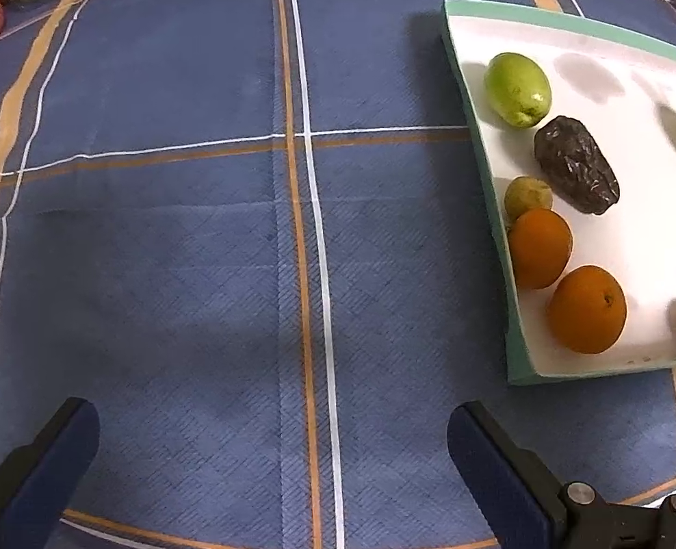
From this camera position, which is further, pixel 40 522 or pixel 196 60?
pixel 196 60

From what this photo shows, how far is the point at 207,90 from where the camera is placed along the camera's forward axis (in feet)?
0.779

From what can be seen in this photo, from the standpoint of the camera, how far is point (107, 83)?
0.803 ft

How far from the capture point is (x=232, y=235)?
204 mm

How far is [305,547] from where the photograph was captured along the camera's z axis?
152 millimetres

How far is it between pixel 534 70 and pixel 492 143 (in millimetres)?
51

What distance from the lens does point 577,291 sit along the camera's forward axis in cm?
16.1

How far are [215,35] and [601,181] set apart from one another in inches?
10.35

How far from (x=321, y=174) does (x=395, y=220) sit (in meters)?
0.046

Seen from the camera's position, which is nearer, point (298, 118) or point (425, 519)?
point (425, 519)

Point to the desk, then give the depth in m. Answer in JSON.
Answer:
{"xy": [161, 241], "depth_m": 0.203}

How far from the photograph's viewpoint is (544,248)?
16.6cm

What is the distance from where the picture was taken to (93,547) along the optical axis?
0.481 ft

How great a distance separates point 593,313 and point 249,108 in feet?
0.695

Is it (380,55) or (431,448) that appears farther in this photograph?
(380,55)

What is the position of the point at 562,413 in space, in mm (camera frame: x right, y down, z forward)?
(109, 64, 171)

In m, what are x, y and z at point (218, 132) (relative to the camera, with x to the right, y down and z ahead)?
(-0.067, -0.083, 0.226)

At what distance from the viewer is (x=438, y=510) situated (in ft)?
0.516
